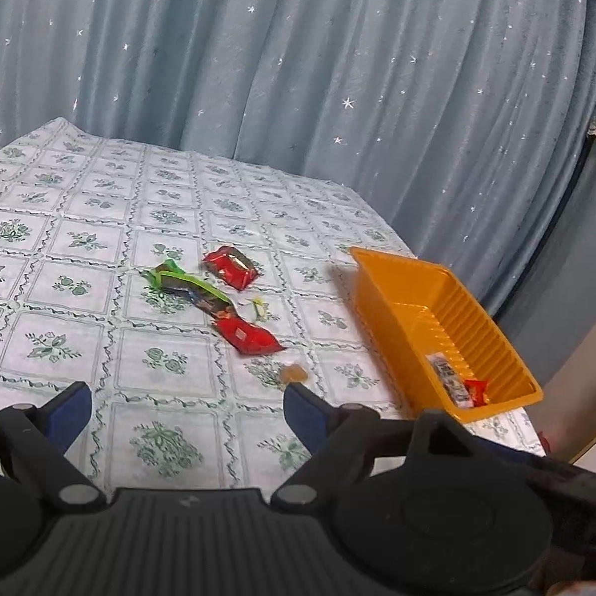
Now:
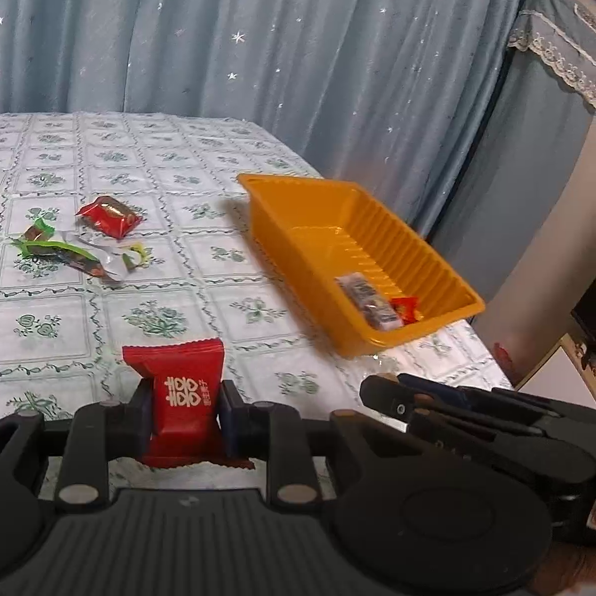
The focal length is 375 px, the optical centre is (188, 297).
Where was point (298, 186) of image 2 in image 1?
[401, 264]
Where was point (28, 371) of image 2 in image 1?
[156, 401]
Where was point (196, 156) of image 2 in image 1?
[303, 217]
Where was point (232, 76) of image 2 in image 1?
[337, 140]
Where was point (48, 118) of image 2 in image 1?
[162, 153]
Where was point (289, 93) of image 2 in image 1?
[386, 163]
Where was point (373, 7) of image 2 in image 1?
[472, 87]
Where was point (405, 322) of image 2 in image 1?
[475, 403]
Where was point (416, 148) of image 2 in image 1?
[494, 229]
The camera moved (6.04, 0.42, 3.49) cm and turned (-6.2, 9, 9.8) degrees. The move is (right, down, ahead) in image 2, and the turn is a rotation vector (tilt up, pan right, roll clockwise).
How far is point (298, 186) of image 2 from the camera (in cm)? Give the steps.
In image 1: (401, 264)
Lens distortion: too large to triangulate
Depth ≈ 46.0 cm
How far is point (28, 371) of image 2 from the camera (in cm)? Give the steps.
In image 1: (156, 401)
Lens distortion: too large to triangulate
Depth ≈ 26.1 cm
